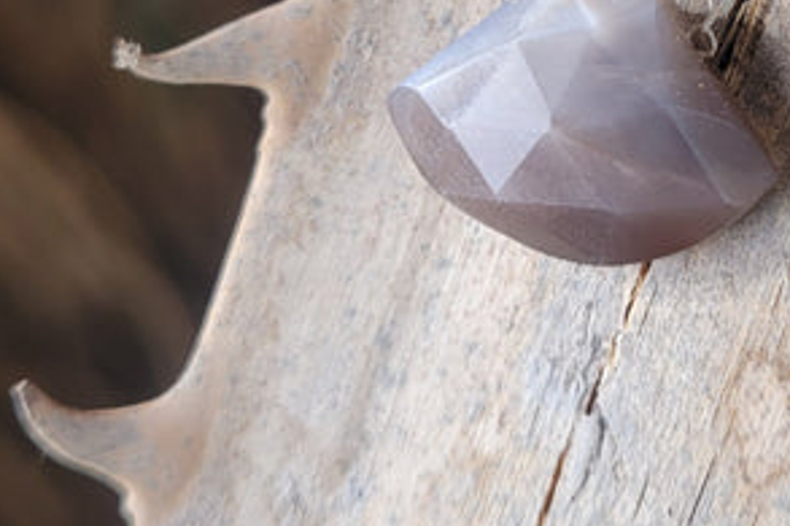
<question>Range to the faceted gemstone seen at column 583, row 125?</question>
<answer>About 107 mm</answer>
